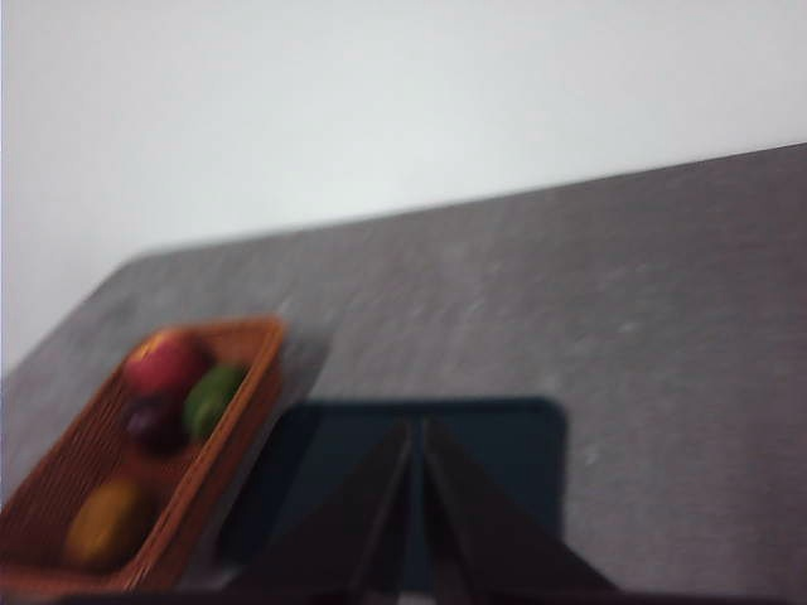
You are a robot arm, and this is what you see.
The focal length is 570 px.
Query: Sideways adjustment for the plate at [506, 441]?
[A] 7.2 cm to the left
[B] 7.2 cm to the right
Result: B
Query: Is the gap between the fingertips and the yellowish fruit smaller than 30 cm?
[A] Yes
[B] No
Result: B
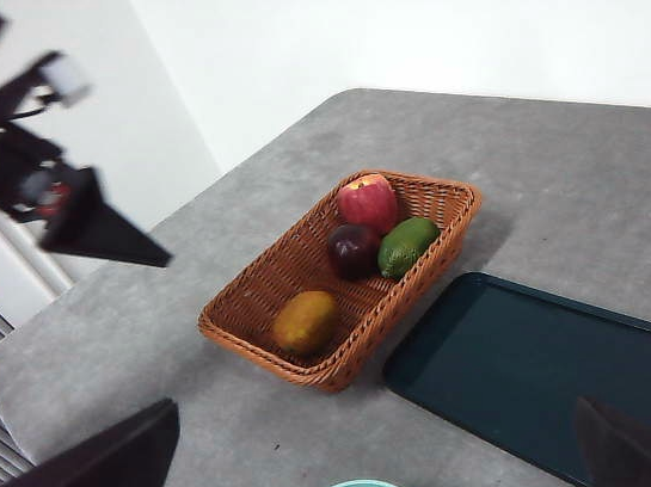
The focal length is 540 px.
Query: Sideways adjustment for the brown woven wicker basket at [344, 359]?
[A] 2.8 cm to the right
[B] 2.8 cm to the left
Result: B
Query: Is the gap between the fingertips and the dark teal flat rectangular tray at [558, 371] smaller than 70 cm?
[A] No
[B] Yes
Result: B
